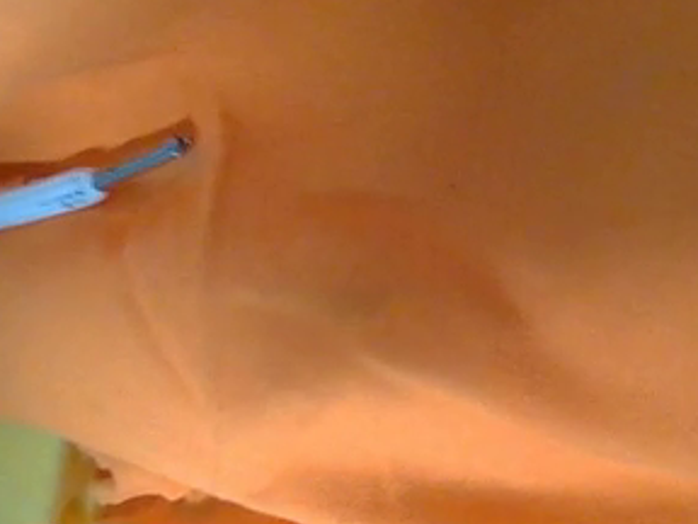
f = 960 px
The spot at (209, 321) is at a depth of 5.2 in.
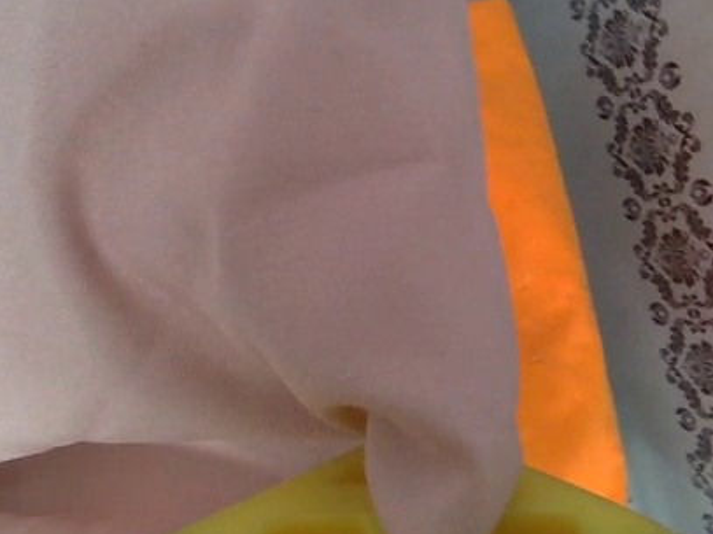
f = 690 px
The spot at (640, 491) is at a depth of 16.0 in.
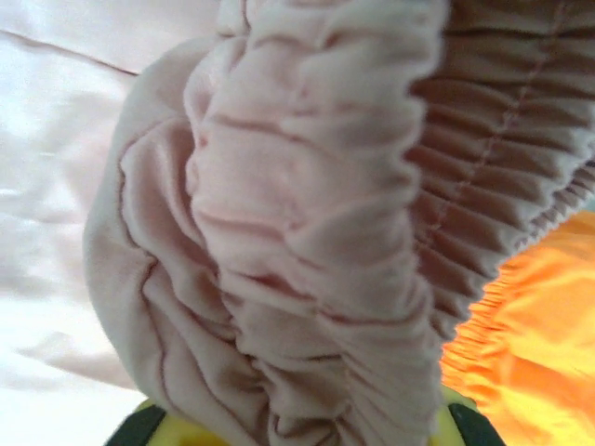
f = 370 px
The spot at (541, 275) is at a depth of 11.0 in.
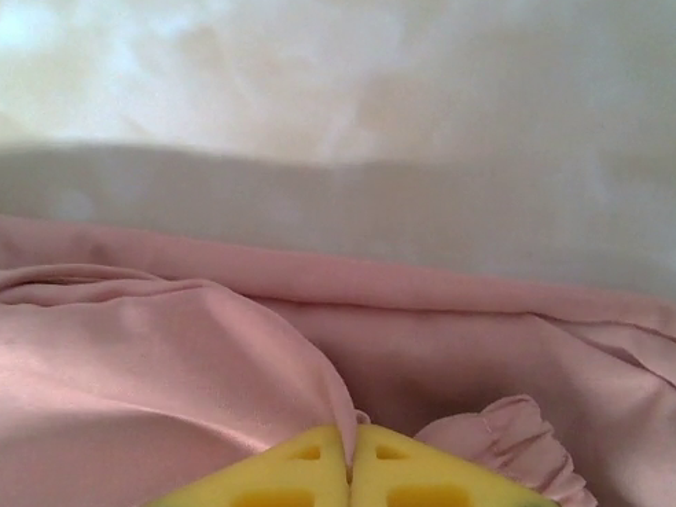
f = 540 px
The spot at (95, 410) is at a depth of 4.7 in.
